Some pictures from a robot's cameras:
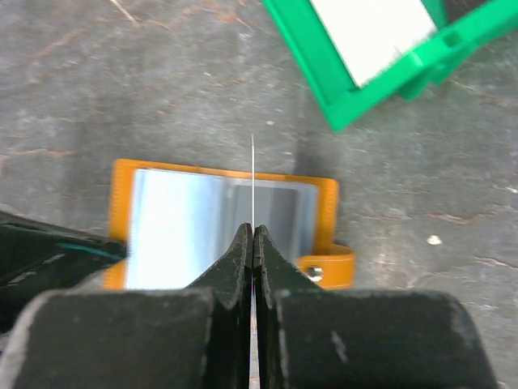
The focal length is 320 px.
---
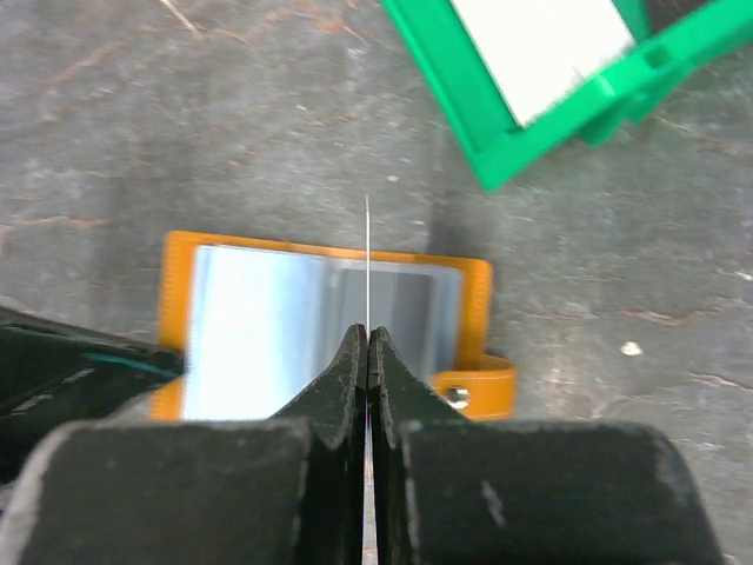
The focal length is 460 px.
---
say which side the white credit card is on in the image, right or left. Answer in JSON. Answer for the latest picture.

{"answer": "right"}

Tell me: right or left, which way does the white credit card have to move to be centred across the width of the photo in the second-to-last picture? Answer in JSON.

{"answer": "left"}

